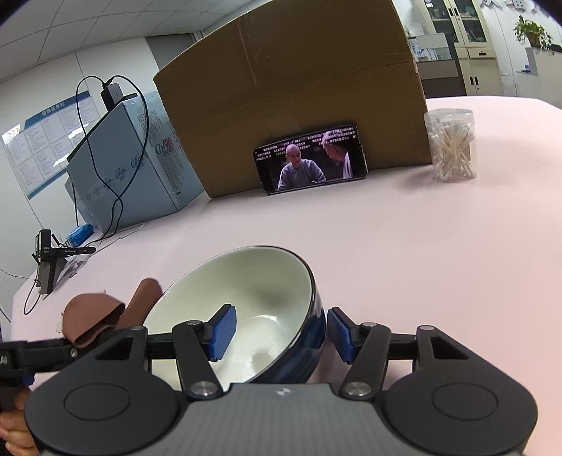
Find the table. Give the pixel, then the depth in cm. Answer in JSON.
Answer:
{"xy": [421, 262], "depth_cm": 18.3}

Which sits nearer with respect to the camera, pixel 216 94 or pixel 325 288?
pixel 325 288

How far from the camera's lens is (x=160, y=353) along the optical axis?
87mm

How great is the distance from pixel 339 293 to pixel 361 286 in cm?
1.7

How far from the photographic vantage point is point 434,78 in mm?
1473

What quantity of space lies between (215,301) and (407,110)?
31.2 centimetres

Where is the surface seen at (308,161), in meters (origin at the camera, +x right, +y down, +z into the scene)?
(0.038, -0.124, 0.359)

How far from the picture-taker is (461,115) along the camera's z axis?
21.6cm

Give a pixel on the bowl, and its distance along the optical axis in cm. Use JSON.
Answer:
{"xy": [246, 309], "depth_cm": 17.4}

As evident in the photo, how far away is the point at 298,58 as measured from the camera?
11.11 inches

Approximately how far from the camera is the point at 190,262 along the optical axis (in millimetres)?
324

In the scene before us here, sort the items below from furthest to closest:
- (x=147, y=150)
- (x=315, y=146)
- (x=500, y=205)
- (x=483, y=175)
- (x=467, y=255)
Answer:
(x=147, y=150) > (x=315, y=146) > (x=483, y=175) > (x=500, y=205) > (x=467, y=255)

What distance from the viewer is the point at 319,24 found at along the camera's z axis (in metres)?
0.241

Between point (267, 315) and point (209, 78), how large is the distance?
0.377 m

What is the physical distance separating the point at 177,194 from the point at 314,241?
39.9 cm

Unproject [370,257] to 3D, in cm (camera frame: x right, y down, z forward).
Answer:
(7.4, 0.8, 21.2)

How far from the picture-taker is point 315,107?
1.055 ft

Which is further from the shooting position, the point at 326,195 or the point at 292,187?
the point at 292,187

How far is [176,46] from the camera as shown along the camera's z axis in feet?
10.092
